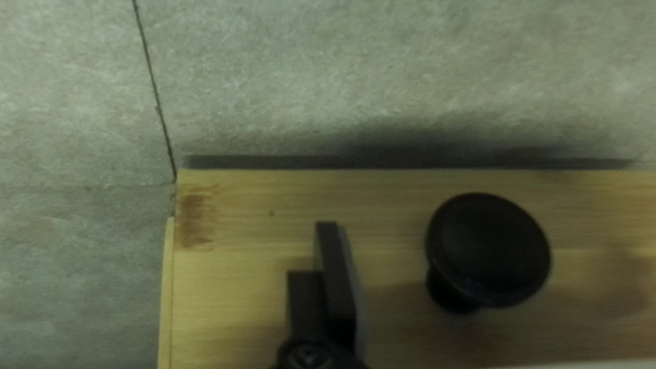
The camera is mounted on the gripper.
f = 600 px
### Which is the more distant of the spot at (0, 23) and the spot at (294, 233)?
The spot at (294, 233)

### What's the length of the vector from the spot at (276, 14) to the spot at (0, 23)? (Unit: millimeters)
64 mm

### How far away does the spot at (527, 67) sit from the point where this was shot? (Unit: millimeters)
170 mm

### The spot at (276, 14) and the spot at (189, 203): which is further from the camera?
The spot at (189, 203)

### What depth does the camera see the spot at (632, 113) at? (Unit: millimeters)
192 mm

